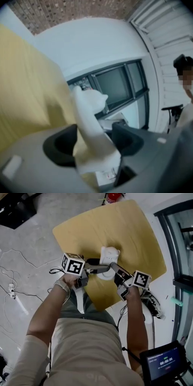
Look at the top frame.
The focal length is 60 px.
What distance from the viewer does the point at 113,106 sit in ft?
4.284

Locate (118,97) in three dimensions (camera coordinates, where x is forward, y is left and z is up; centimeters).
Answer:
(144.8, -58.3, -3.5)

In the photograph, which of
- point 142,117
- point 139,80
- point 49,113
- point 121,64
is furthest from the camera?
point 142,117

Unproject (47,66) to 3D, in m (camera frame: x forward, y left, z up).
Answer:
(0.219, 0.252, 0.159)

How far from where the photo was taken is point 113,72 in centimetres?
129.8

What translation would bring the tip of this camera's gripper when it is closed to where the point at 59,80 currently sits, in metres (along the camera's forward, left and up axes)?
(0.218, 0.247, 0.157)

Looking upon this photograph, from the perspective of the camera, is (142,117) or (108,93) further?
(142,117)

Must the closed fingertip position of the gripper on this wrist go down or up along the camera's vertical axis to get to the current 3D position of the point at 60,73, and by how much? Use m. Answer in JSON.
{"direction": "up", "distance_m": 0.240}

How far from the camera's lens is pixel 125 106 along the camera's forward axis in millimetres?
1246

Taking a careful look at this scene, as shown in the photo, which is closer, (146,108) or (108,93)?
(108,93)

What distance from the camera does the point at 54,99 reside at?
0.195 meters

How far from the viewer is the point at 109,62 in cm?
84.2

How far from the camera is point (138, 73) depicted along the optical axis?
1479 mm

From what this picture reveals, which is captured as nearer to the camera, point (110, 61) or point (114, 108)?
point (110, 61)

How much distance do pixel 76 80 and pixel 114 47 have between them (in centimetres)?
86.1

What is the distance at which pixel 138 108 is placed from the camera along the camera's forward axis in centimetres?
165.7

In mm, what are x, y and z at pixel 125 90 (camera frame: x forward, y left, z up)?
(1406, -771, 154)

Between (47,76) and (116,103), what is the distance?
4.579 feet

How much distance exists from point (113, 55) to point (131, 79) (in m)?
0.760

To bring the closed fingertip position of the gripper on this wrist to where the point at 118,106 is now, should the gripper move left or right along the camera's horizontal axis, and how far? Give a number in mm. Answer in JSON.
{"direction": "right", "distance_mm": 497}

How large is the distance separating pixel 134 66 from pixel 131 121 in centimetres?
171.0

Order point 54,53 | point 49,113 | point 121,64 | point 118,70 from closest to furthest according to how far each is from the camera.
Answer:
point 49,113
point 54,53
point 121,64
point 118,70

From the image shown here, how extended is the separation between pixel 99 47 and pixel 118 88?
1027 mm

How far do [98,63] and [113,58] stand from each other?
0.283m

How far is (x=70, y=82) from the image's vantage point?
3.029 feet

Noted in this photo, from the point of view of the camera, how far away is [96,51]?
27.81 inches

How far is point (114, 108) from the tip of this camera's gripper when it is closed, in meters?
1.200
